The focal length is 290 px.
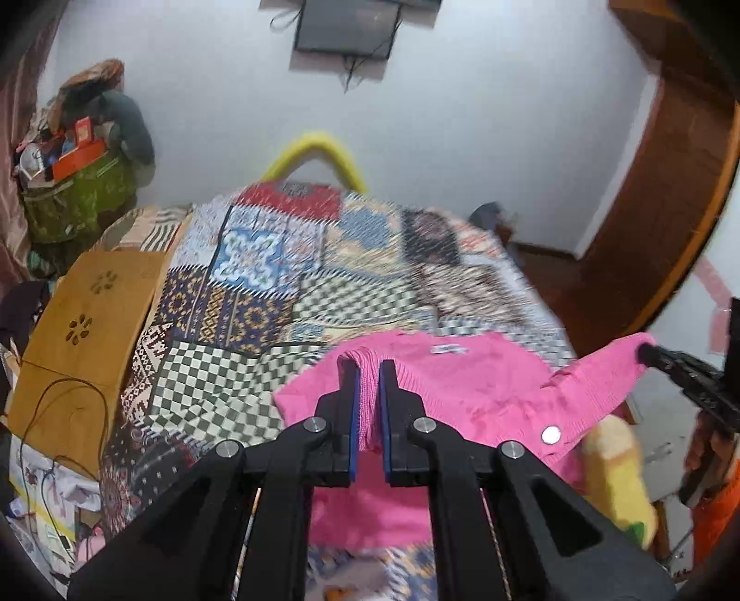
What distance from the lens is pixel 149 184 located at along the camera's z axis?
107.7 cm

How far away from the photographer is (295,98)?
1.002 m

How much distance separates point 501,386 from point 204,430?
14.94 inches

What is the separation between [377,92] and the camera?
104.0 cm

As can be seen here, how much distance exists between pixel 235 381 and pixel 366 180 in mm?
1241

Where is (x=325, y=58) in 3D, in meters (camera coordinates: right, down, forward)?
(-0.191, -1.029, 0.886)

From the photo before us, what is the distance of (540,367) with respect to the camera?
377 millimetres

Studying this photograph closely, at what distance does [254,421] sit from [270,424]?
2.2 centimetres

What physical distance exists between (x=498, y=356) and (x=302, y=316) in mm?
309

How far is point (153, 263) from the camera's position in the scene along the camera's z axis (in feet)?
1.618

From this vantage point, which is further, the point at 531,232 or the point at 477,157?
the point at 531,232

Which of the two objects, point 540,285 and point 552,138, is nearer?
point 552,138

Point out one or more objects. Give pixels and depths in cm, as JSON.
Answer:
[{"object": "patchwork quilt", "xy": [259, 287], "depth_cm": 49.4}]

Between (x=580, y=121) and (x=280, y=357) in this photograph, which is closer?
(x=280, y=357)

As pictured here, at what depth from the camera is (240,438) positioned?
0.283 metres

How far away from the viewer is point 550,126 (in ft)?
3.930

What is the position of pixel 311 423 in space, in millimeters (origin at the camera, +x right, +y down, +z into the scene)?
(-17, 36, 76)

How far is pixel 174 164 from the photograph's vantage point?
1058mm
